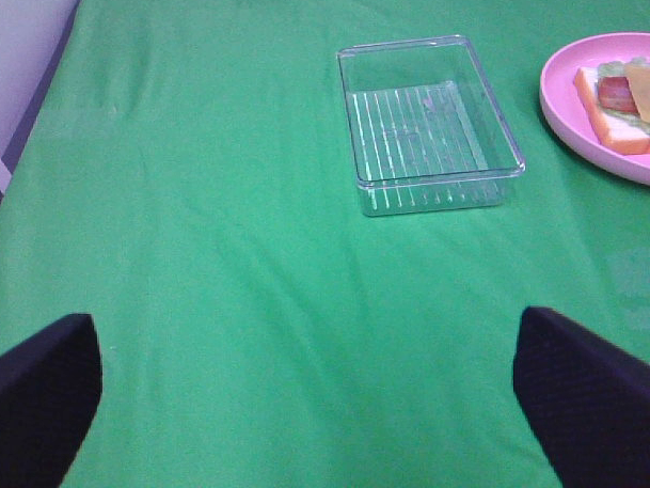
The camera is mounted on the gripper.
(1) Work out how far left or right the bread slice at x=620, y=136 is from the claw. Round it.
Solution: 0.28 m to the right
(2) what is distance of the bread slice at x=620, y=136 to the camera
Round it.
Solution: 0.46 m
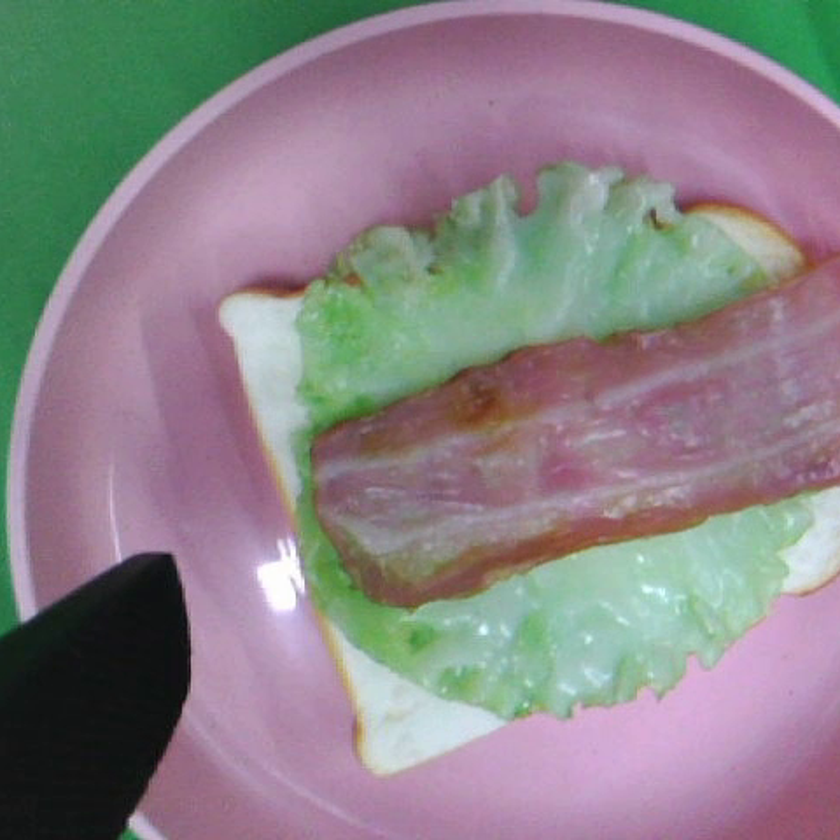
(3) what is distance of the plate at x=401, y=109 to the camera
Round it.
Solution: 0.18 m
